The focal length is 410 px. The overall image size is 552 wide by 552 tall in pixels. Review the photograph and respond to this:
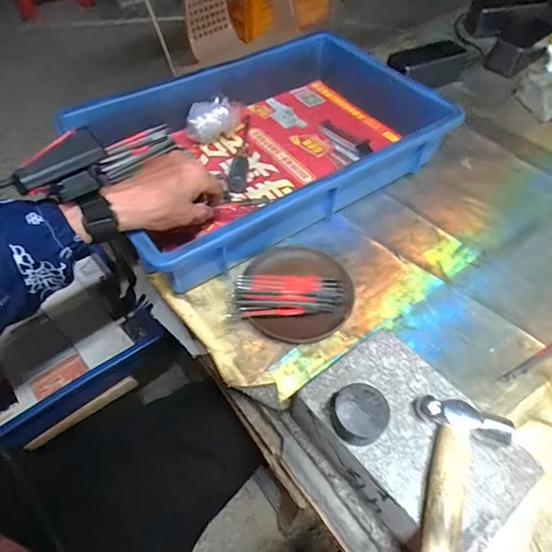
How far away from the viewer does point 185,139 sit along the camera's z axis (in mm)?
547

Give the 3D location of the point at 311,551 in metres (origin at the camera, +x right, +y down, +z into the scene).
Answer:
(0.064, 0.505, 0.747)

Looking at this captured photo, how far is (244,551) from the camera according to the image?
29.66 inches

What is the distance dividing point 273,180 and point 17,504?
0.426 metres

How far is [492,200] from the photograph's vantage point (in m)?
0.519

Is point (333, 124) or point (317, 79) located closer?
point (333, 124)

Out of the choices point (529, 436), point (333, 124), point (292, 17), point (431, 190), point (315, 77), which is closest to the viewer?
point (529, 436)

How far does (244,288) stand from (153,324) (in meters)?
0.313

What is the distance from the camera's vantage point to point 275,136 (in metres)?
0.588

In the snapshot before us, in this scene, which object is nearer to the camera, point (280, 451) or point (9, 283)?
point (9, 283)

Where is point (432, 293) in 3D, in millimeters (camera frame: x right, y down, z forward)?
(166, 18, 433)

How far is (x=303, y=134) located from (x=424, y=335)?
0.341 meters

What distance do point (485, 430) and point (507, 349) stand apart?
0.147 metres

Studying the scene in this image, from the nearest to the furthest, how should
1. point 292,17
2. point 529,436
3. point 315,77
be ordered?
point 529,436, point 315,77, point 292,17

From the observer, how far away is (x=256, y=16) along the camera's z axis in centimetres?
152.6

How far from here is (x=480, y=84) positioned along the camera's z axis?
70.7 cm

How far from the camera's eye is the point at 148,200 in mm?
351

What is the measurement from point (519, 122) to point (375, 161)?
0.336m

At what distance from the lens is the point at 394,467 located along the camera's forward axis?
0.275m

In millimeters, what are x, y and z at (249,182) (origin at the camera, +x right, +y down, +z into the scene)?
(-34, -119, 518)

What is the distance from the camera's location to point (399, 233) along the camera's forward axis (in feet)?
1.604

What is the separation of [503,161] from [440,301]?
0.280m

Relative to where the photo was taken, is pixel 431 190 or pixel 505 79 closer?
pixel 431 190
